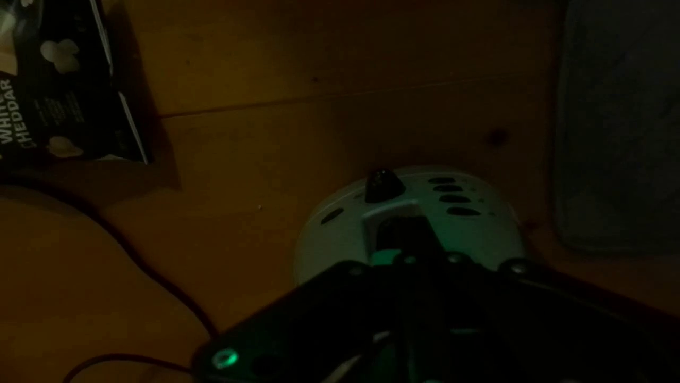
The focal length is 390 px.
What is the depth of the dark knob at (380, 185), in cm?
22.0
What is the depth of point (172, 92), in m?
0.28
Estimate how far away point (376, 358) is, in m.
0.09
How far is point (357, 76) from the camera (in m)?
0.27
